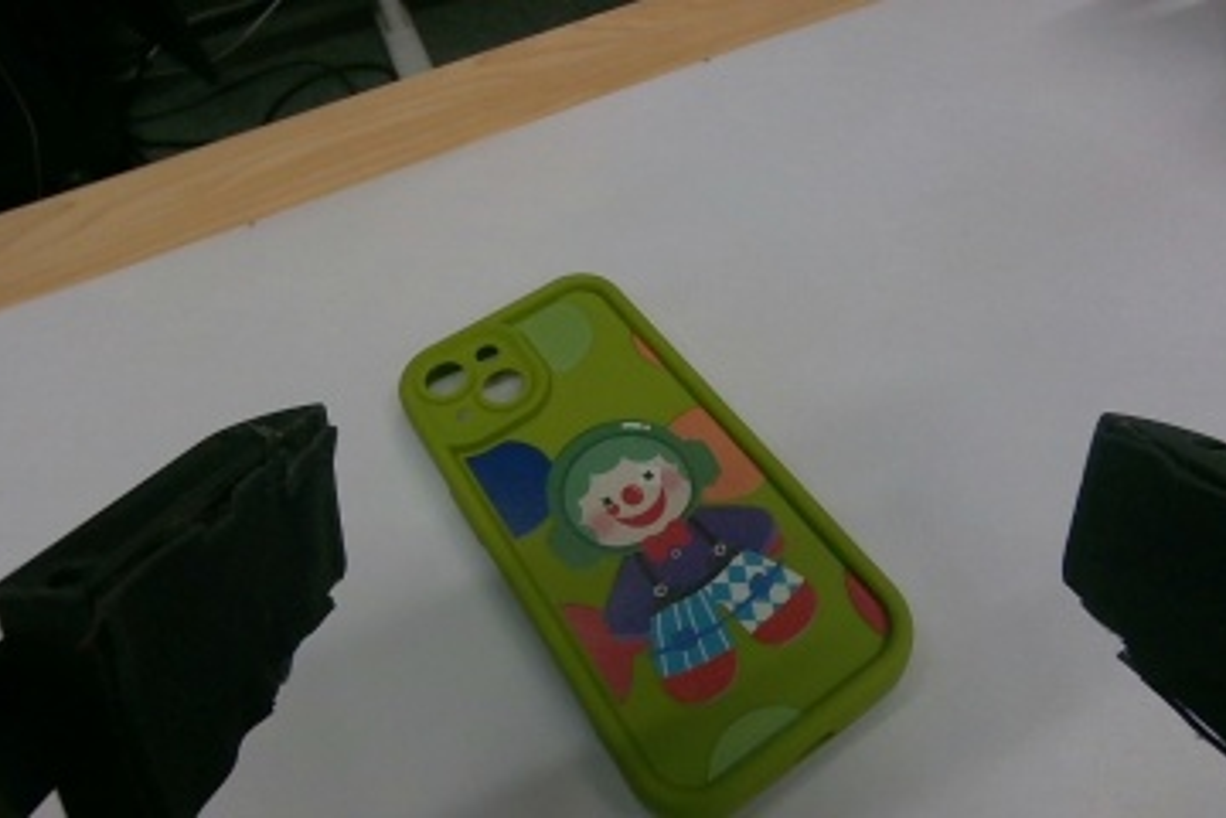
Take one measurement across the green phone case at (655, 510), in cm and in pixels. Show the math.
Actual size ≈ 15.0 cm
Endpoints: (525, 300), (806, 755)
Size in pixels = sqrt((806 - 525)^2 + (755 - 300)^2) = 535 px
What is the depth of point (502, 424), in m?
0.21
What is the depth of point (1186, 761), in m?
0.16
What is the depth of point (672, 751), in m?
0.16
